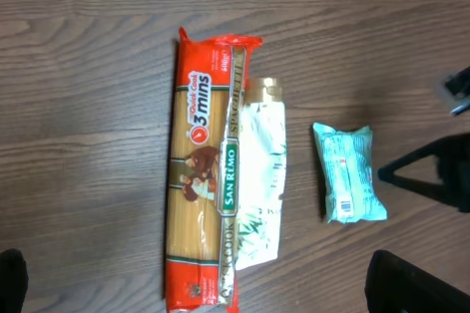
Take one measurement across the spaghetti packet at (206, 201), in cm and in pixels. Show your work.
Real span: about 28.3 cm
Endpoints: (198, 306), (220, 37)
Span in the image = sqrt((220 - 198)^2 + (306 - 37)^2) = 270 px
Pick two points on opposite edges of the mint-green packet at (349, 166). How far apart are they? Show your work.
Real span: about 10.9 cm
Endpoints: (344, 131), (357, 220)
Span in the image = sqrt((357 - 344)^2 + (220 - 131)^2) = 90 px
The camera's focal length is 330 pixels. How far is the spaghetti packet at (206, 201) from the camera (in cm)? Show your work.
Depth = focal length * real span / span in the image = 330 * 28.3 / 270 = 34.6 cm
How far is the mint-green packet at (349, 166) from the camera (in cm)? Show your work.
Depth = focal length * real span / span in the image = 330 * 10.9 / 90 = 40.0 cm
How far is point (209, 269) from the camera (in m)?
0.333
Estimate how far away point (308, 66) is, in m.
0.408
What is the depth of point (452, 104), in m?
0.300
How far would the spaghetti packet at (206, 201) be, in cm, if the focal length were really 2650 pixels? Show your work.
Depth = focal length * real span / span in the image = 2650 * 28.3 / 270 = 277.8 cm
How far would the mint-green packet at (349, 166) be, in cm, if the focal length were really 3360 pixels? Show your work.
Depth = focal length * real span / span in the image = 3360 * 10.9 / 90 = 406.9 cm
